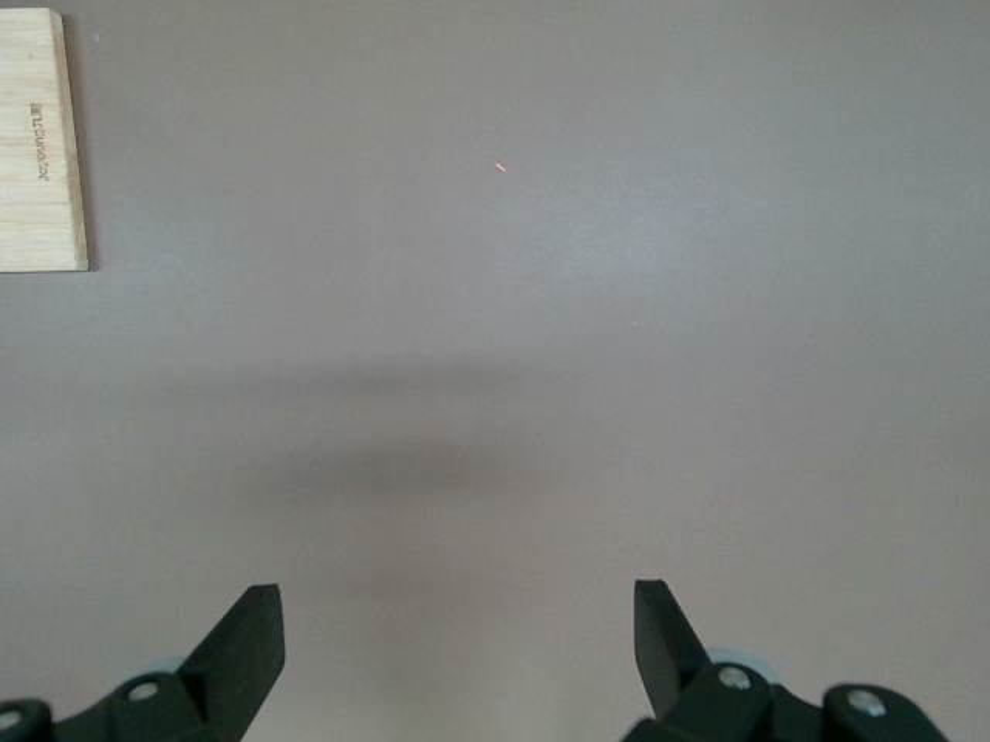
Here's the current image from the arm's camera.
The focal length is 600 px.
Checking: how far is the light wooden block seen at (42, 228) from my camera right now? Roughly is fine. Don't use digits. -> Fifty-seven centimetres.
